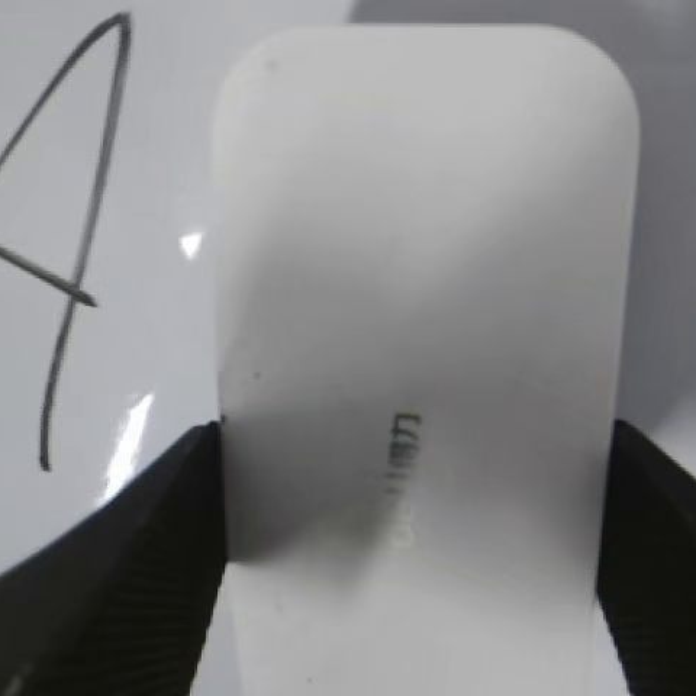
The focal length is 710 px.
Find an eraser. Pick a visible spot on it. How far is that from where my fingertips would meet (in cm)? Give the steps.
Where the fingertips would meet: at (406, 470), depth ~ 12.1 cm
Eraser: at (424, 363), depth ~ 10.6 cm
Forward = object depth - fingertip depth = 10.6 - 12.1 = -1.5 cm
Right of the fingertips ~ 0.3 cm
Down from the fingertips ~ -1.9 cm
Total distance = sqrt(forward**2 + right**2 + down**2) = sqrt((-1.5)**2 + 0.3**2 + (-1.9)**2) = 2.4 cm
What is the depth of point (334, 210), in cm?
10.2
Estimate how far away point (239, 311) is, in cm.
10.7
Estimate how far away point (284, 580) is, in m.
0.116
